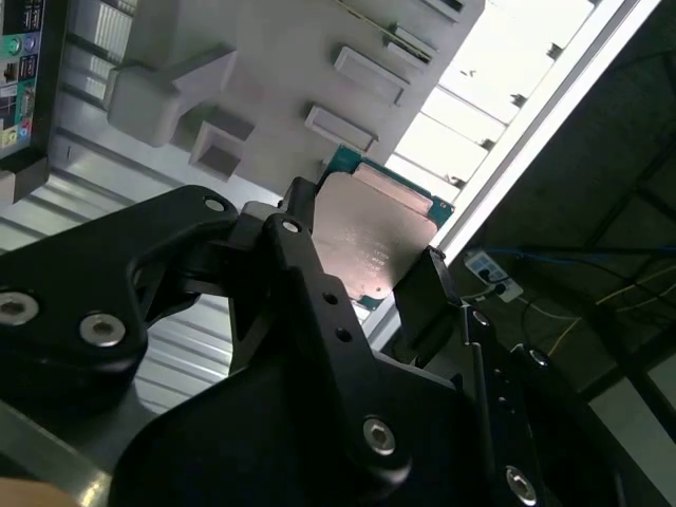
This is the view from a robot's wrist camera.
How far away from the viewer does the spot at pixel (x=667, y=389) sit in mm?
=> 1302 millimetres.
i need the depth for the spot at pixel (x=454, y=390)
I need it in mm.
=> 92 millimetres.
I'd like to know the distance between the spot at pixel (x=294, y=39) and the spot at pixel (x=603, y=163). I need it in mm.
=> 1192 millimetres.
